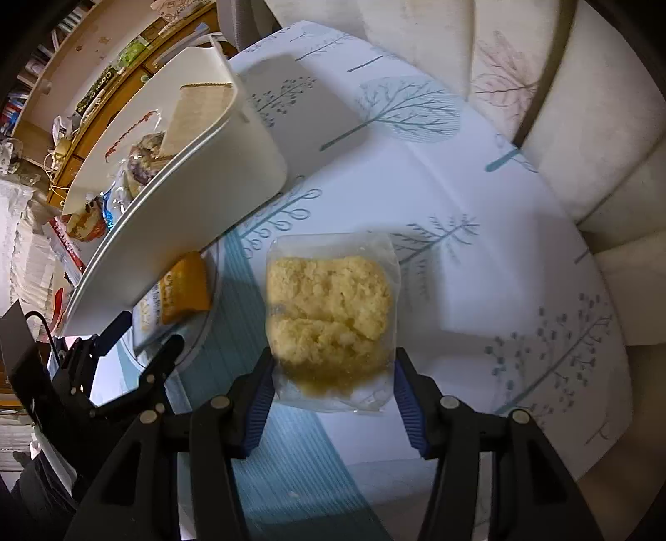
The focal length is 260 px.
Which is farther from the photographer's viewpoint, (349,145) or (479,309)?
(349,145)

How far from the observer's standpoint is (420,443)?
6.7 cm

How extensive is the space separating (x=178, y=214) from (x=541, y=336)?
23.9 centimetres

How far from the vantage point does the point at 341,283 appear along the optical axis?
10.9cm

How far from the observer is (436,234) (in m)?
0.145

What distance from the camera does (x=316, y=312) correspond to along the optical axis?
108 mm

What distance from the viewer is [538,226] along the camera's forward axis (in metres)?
0.126

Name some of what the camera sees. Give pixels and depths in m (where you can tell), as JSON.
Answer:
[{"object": "oat bar", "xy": [183, 290], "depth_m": 0.168}, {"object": "cream cushioned seat", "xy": [583, 125]}, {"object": "bin", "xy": [208, 200], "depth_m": 0.140}]

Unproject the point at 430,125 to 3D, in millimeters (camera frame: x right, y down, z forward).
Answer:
(73, -122, 155)

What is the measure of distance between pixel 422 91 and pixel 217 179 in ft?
0.590

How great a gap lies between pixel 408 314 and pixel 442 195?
8.0cm

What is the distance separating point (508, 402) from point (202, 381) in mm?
220

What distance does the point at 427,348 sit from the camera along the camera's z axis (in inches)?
5.41

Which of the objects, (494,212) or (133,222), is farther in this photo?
(494,212)

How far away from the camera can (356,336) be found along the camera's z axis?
0.107 meters

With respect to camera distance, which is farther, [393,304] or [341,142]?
[341,142]

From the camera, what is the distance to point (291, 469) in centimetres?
14.6

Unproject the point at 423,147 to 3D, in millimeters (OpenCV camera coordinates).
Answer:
(64, -99, 155)
